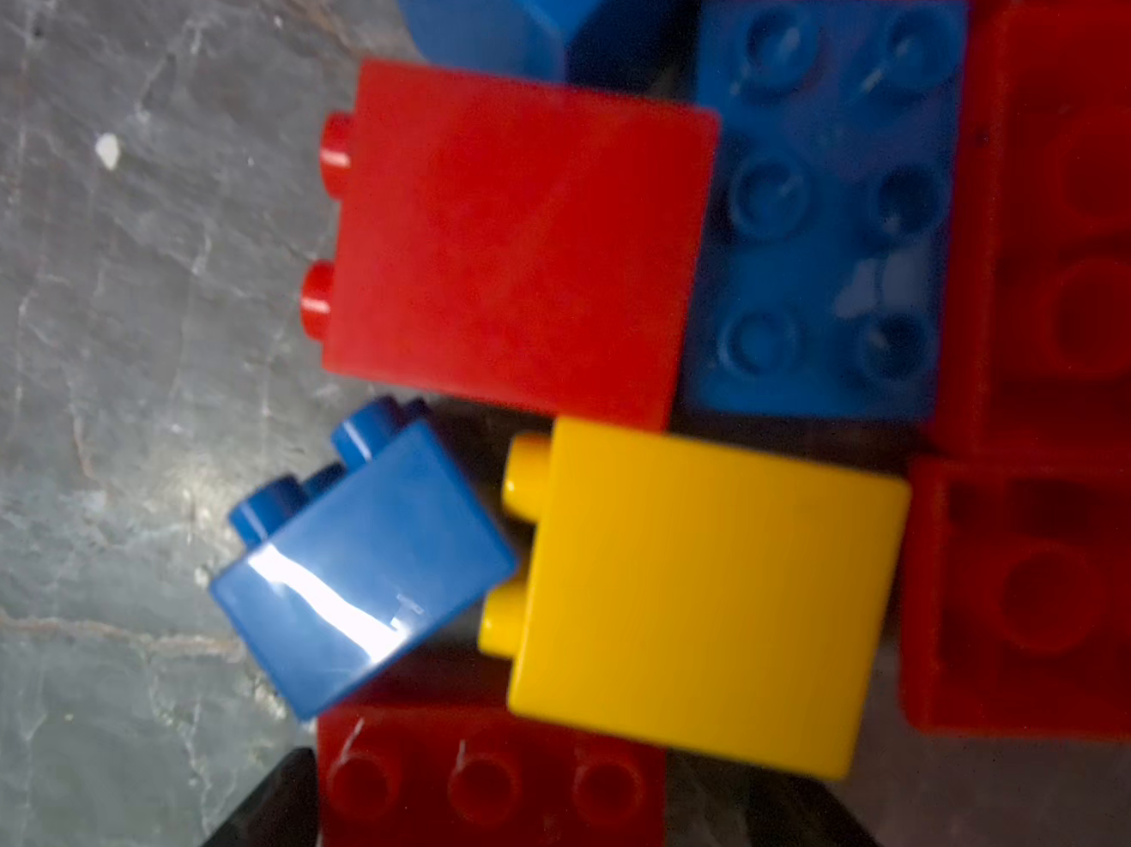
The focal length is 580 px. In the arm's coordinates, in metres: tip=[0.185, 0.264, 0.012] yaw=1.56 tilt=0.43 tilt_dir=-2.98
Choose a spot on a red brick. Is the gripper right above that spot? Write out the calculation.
Red brick: pixel (486, 832)
Going straight down, the gripper lands at: (530, 789)
Offset right in the image ≈ -0.004 m
Offset up in the image ≈ 0.004 m
Image right, in the arm's axes = (cos(yaw), sin(yaw)) = (cos(1.56), sin(1.56)) = (0.011, 1.000)
Image up, in the arm's axes = (-sin(yaw), cos(yaw)) = (-1.000, 0.011)
Move = offset right × image right + offset up × image up = -0.004 × (0.011, 1.000) + 0.004 × (-1.000, 0.011) = (-0.004, -0.004) m
Goal = tip + move = (0.185, 0.264) + (-0.004, -0.004) = (0.181, 0.260) m
Length of the move = √((-0.004)² + (-0.004)²) = 0.006 m
Lined up (within 0.02 m)? 0.006 < 0.02, so yes
